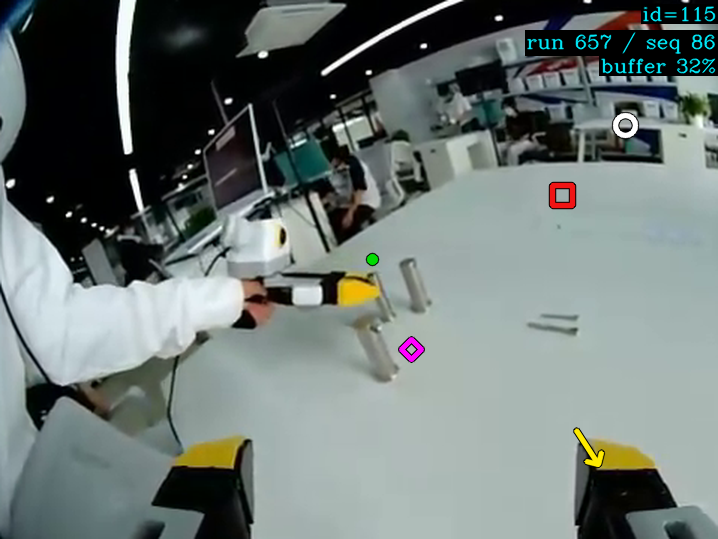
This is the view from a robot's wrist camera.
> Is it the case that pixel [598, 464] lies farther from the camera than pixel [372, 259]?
No.
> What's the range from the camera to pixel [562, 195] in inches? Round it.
About 23 inches.
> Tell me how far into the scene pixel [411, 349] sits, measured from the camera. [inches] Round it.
About 12 inches.
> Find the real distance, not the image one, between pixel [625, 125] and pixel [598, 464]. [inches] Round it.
About 127 inches.
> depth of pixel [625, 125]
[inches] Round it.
About 74 inches.
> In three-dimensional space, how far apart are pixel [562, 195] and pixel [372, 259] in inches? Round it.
About 17 inches.
